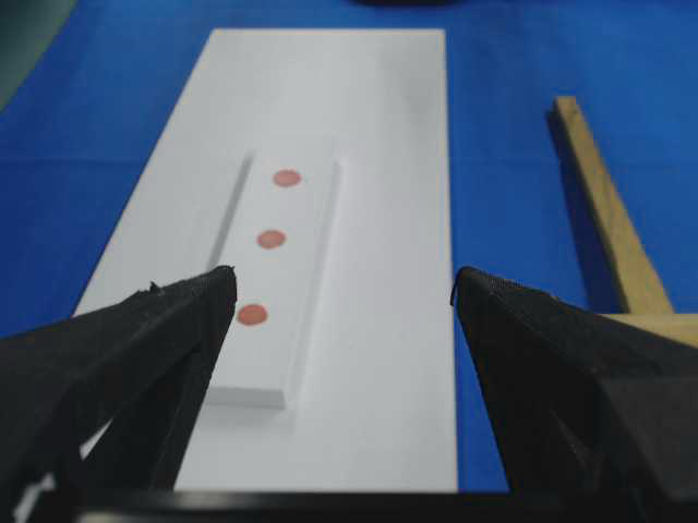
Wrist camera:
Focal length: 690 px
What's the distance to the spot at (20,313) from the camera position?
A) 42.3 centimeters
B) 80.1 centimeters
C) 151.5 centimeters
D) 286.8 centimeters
A) 42.3 centimeters
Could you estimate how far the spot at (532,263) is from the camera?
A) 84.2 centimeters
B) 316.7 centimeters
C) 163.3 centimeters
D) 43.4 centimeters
D) 43.4 centimeters
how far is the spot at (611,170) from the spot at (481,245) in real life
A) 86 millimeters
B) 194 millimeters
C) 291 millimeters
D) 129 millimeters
D) 129 millimeters
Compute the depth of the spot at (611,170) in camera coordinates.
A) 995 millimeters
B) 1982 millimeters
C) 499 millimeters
C) 499 millimeters
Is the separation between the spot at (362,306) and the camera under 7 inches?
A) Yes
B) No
B) No
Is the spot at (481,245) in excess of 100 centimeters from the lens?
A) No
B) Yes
A) No
